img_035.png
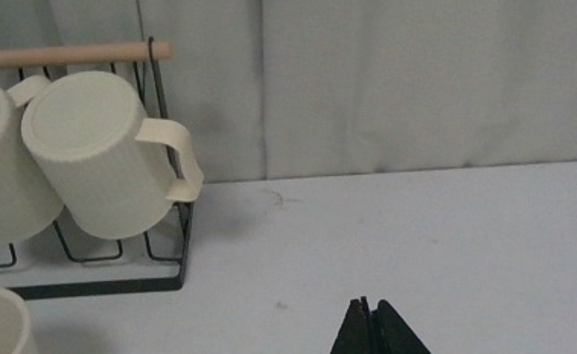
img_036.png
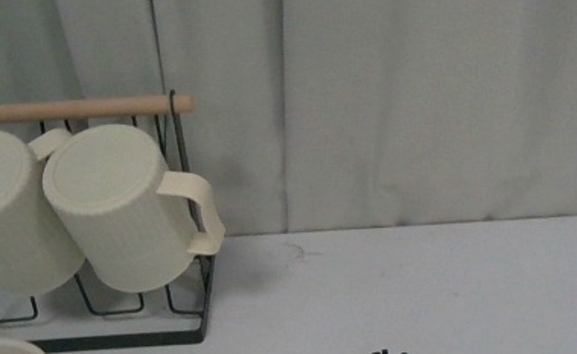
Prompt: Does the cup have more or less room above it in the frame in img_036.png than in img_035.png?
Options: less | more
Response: more

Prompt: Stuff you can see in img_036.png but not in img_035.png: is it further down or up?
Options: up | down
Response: up

